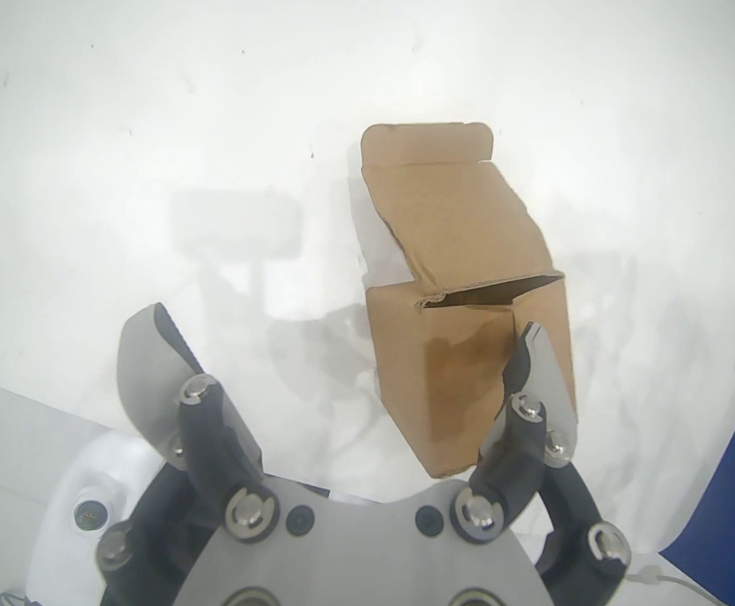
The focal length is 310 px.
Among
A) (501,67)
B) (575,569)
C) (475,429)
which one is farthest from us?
(501,67)

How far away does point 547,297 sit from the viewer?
138 mm

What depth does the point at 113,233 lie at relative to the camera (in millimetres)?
162

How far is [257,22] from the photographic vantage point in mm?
168

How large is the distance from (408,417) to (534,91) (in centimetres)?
24.1

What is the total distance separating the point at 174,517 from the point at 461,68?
0.27 m

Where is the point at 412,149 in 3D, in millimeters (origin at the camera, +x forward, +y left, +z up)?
(166, -24, 83)

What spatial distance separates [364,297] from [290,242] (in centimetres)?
5.7

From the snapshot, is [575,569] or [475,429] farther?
[475,429]

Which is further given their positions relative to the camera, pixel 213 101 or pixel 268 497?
pixel 213 101

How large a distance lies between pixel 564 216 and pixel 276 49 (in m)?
0.23

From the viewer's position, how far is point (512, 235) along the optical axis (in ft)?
0.49

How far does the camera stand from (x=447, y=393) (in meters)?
0.13

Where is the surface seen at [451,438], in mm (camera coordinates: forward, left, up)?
(134, -38, -61)

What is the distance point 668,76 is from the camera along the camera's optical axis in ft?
0.80

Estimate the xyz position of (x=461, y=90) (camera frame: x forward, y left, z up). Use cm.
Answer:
(20.1, -6.3, 14.2)

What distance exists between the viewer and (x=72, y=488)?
16.4 centimetres

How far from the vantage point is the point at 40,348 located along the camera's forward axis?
0.16 metres

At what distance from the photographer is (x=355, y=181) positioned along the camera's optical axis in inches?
7.50

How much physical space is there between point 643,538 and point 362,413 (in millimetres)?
383

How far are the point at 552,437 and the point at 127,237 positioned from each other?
0.21 meters

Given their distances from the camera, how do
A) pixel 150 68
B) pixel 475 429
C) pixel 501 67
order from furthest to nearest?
pixel 501 67 > pixel 150 68 > pixel 475 429

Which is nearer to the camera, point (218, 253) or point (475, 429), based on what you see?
point (475, 429)
